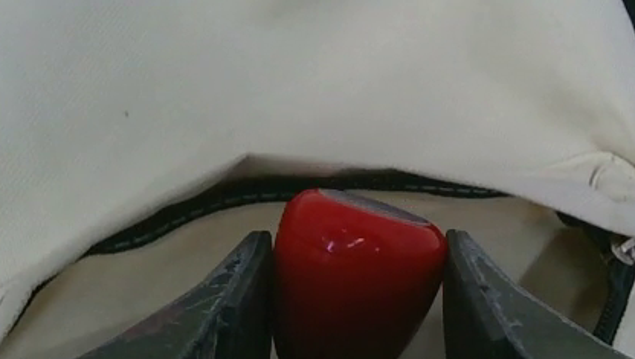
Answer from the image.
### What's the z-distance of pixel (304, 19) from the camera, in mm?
Its depth is about 204 mm.

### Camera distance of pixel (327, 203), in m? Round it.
Its depth is about 0.13 m.

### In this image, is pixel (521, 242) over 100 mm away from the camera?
Yes.

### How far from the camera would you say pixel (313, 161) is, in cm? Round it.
That's 19 cm.

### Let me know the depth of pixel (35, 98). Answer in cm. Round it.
It's roughly 19 cm from the lens.

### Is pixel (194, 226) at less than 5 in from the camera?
No.

